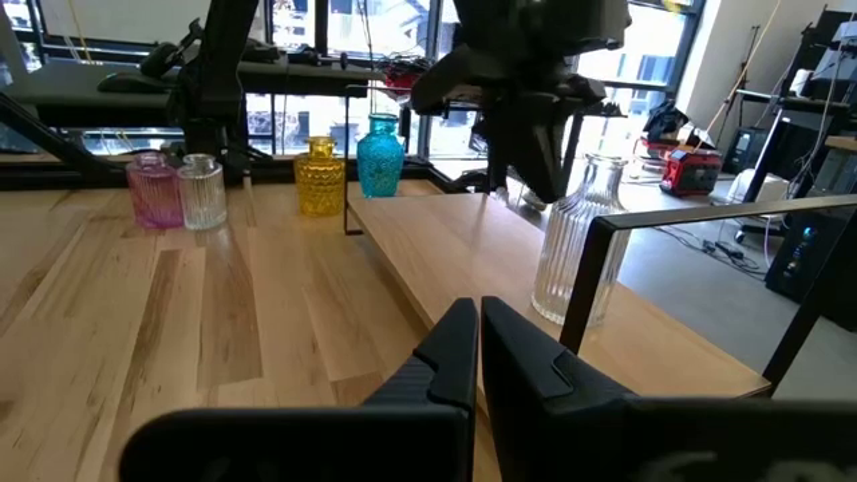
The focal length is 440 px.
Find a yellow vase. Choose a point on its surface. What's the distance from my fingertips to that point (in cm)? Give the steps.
Where the fingertips would meet: pixel (480, 315), depth ≈ 10.9 cm
Yellow vase: pixel (319, 169), depth ≈ 58.8 cm
Forward = object depth − fingertip depth = 58.8 − 10.9 = 47.9 cm
Right of the fingertips ≈ -17.1 cm
Down from the fingertips ≈ -11.6 cm
Straight-line distance = √(forward² + right² + down²) = √(47.9² + (-17.1)² + (-11.6)²) = 52.2 cm
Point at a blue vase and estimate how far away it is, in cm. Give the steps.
Location: (379, 147)
Edges: (358, 155), (403, 155)
Size in pixels = 403 − 358 = 45 px
Actual size ≈ 6.8 cm
Distance = focal length × actual size / size in pixels = 440 × 6.8 / 45 = 66.5 cm
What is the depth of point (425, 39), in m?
3.52
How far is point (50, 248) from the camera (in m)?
0.45
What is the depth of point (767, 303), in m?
2.31
